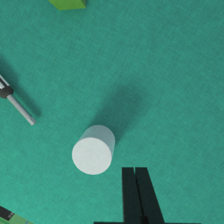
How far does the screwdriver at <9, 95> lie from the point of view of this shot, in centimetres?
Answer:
Approx. 23.4 centimetres.
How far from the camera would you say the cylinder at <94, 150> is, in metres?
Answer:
Approx. 0.200 metres.
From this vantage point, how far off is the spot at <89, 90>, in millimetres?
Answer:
Approx. 236 millimetres.
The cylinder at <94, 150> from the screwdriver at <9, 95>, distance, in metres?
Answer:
Approx. 0.141 metres.
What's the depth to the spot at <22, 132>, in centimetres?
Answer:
Approx. 25.9 centimetres.
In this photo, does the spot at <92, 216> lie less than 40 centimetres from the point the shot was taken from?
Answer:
Yes.
